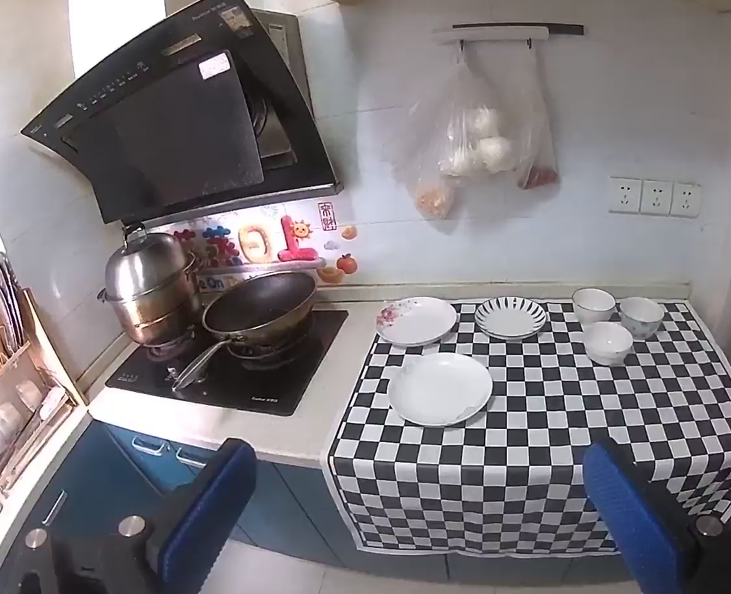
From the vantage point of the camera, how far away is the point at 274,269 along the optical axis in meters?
1.271

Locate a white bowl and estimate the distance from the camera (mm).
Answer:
(609, 342), 788 mm

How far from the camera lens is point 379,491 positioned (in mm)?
696

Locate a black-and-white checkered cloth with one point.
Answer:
(546, 441)

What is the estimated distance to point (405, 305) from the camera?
1.101 m

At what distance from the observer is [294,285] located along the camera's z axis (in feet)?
3.571

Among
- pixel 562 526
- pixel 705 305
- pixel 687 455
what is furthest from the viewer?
pixel 705 305

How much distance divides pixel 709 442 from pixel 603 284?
0.561m

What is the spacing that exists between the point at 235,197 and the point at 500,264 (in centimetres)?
74.7

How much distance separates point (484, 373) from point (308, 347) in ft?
1.541

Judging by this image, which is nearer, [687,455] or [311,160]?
[687,455]

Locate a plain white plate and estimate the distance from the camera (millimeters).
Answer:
(440, 389), 821 millimeters

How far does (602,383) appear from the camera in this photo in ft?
2.390

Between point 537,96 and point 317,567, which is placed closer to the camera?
point 537,96

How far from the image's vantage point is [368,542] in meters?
0.822

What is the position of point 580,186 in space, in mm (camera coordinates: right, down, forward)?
(524, -285, 863)

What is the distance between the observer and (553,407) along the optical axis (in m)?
0.706

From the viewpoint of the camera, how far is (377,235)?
1111 mm

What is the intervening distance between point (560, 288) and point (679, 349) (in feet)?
1.237

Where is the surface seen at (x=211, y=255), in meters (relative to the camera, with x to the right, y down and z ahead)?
(-0.533, -0.147, 1.303)

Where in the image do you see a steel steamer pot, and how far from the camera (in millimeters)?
(151, 285), 990 millimeters

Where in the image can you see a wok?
(260, 311)

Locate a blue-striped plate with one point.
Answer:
[511, 318]
